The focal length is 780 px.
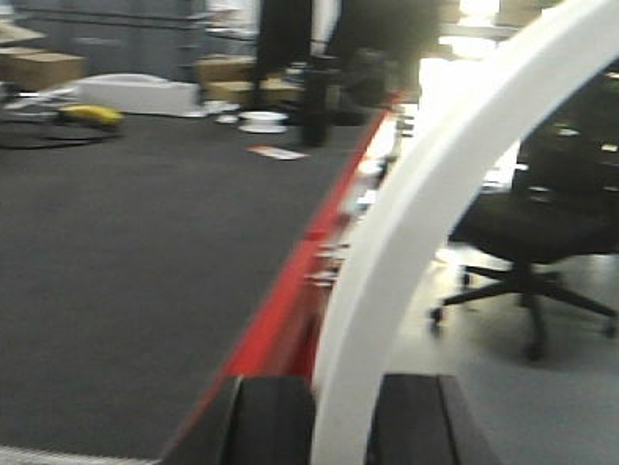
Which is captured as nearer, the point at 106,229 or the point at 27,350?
the point at 27,350

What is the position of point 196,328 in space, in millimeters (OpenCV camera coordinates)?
(-123, 104, 848)

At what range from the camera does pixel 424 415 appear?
0.326ft

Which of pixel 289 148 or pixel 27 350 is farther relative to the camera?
pixel 289 148

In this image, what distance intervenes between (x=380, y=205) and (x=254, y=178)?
1.359m

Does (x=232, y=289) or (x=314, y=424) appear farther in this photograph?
(x=232, y=289)

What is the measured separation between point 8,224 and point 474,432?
1086mm

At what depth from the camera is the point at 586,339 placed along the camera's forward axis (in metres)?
3.483

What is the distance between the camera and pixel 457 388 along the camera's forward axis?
10.7 centimetres

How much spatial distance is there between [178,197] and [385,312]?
119.9 cm

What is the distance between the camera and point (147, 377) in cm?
72.9

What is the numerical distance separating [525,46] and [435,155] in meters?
0.017

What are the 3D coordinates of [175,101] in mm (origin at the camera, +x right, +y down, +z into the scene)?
(-353, -345, 2047)

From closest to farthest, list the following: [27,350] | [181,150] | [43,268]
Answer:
1. [27,350]
2. [43,268]
3. [181,150]

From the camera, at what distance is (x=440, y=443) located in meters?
0.095

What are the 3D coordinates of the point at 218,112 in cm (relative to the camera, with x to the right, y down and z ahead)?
(-24.5, -32.2, 208.1)

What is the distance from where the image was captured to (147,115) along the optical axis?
201.7 centimetres

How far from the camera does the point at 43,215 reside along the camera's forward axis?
3.715 feet

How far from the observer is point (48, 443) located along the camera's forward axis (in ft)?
2.048

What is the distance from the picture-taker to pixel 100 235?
42.35 inches

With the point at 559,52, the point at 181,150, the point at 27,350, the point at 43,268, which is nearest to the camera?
the point at 559,52

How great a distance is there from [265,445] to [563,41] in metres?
0.060
